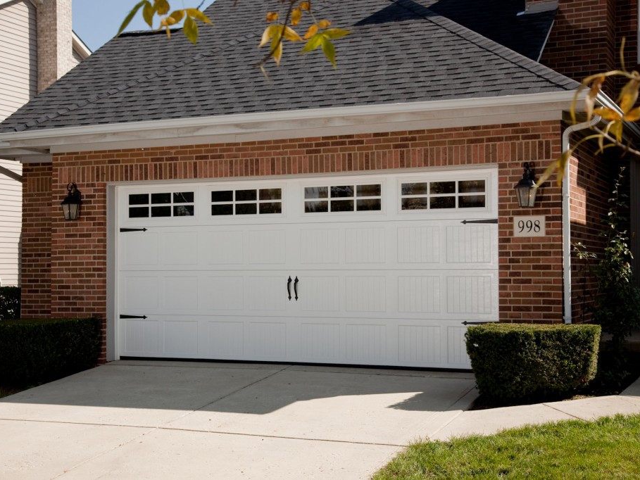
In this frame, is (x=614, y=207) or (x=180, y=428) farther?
(x=614, y=207)

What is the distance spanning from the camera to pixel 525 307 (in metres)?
8.88

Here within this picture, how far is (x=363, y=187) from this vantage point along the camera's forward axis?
9797 mm

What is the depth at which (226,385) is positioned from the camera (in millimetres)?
8812

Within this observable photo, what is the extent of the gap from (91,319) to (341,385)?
365 centimetres

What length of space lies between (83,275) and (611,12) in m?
8.57

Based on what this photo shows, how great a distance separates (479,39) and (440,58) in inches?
25.0

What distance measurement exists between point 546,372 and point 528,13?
6.45 metres

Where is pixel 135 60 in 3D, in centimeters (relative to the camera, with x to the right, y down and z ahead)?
(-296, -289, 1263)

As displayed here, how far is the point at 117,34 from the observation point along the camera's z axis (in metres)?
2.53

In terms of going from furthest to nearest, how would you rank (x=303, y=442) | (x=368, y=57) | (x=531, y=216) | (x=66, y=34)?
1. (x=66, y=34)
2. (x=368, y=57)
3. (x=531, y=216)
4. (x=303, y=442)

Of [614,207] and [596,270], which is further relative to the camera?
[614,207]

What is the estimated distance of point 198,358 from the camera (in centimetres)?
1050

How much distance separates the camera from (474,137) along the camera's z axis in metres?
9.13

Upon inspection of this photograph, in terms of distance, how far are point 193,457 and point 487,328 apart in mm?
3232

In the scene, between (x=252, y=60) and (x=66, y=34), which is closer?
(x=252, y=60)

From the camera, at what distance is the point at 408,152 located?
940 centimetres

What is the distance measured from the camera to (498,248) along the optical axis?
904 cm

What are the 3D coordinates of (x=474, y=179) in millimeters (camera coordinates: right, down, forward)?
(1829, -711, 9290)

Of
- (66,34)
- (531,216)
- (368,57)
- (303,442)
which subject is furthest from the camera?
(66,34)

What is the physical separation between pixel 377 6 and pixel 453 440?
783 centimetres

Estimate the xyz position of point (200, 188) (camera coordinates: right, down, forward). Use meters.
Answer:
(-1.60, -0.69, 10.49)

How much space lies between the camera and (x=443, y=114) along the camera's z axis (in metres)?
8.96
